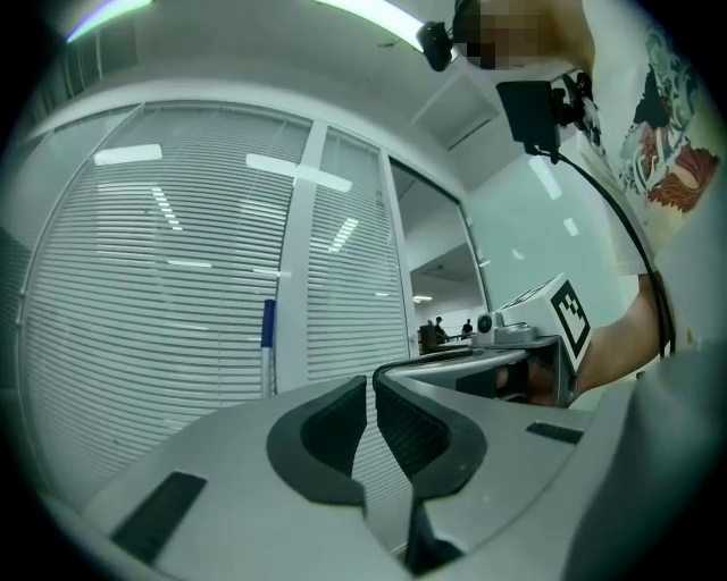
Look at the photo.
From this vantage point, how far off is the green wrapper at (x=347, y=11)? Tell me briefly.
No green wrapper in view, so I can't say.
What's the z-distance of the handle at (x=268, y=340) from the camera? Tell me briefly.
Roughly 381mm.
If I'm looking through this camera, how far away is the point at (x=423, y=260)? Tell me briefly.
2499mm or so.
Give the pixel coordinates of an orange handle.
There isn't an orange handle in this view.
